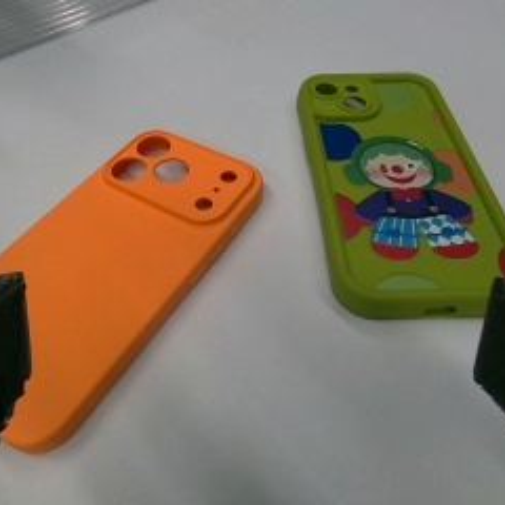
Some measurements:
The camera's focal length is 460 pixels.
Q1. I'm about to grab the green case @ (421, 243). How wide is it (mm)? Reply in plain English.
A1. A grasp on the green case @ (421, 243) requires a jaw opening of about 76 millimetres.

Q2. Looking at this photo, what's the depth of the green case @ (421, 243) (mm)? Reply in plain English.
A2. Along the camera's viewing axis, the green case @ (421, 243) is 184 millimetres out.

